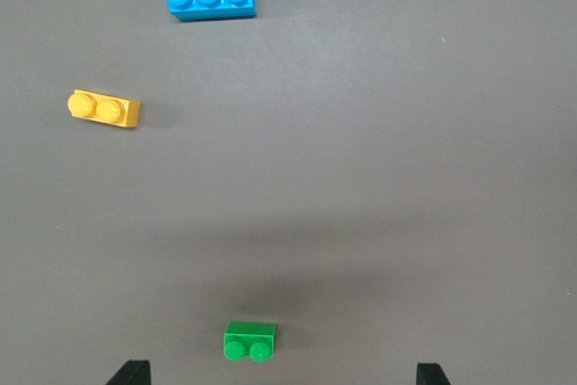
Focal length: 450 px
Q1. If a person nudged the green two-stud brick at column 245, row 339 into line with the gripper, toward which side of the image would they nudge it?
A) left B) right
A1. B

Q2. Should the green two-stud brick at column 245, row 339 go down or up in the frame in order to reach the yellow block at column 106, row 109?
A) down B) up
A2. B

Q3. Someone wants to drag the green two-stud brick at column 245, row 339 to the yellow block at column 106, row 109. Do they drag it right or left in the picture?
A) left B) right
A3. A

